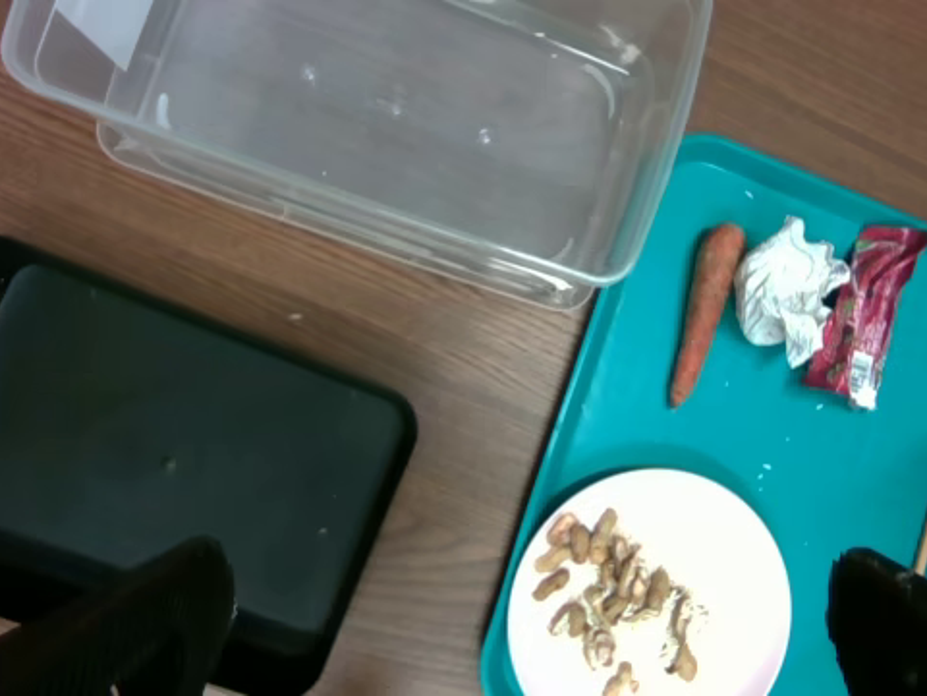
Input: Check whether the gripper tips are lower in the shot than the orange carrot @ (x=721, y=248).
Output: Yes
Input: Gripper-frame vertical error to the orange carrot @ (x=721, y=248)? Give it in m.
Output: 0.049 meters down
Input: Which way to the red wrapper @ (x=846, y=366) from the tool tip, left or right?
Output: Right
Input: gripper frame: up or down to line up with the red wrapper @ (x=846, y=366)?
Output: Down
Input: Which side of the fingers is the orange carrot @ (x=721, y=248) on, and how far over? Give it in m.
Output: 0.123 meters right
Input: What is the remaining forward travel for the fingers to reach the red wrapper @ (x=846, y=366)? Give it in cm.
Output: About 30.2 centimeters
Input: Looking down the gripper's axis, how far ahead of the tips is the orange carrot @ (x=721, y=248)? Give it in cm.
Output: About 32.6 centimeters
